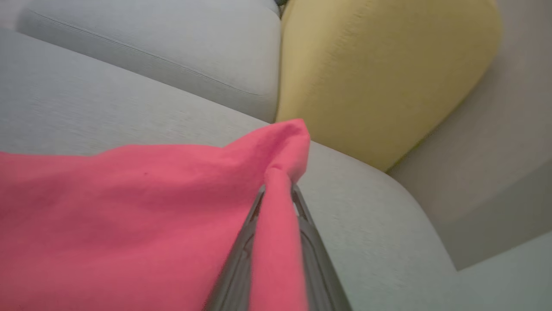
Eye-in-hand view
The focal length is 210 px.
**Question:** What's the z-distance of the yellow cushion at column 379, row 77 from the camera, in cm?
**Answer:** About 37.5 centimeters.

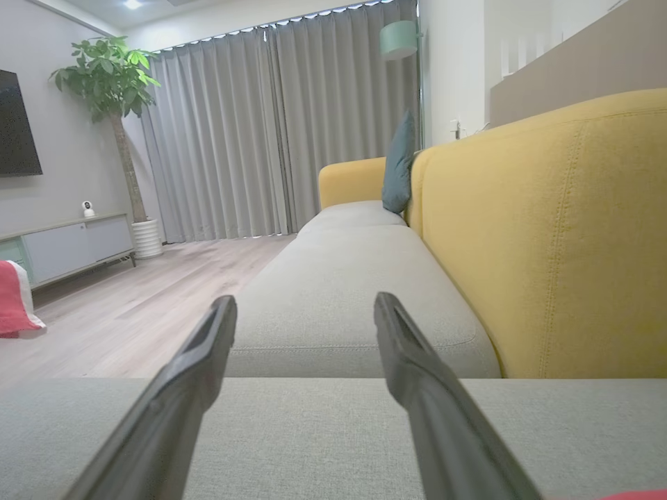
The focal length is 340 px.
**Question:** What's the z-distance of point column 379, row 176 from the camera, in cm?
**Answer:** About 275.2 centimeters.

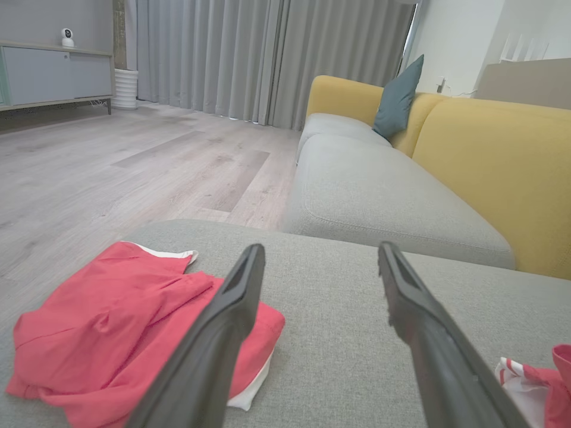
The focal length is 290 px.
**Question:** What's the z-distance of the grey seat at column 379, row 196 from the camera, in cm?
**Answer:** About 72.3 centimeters.

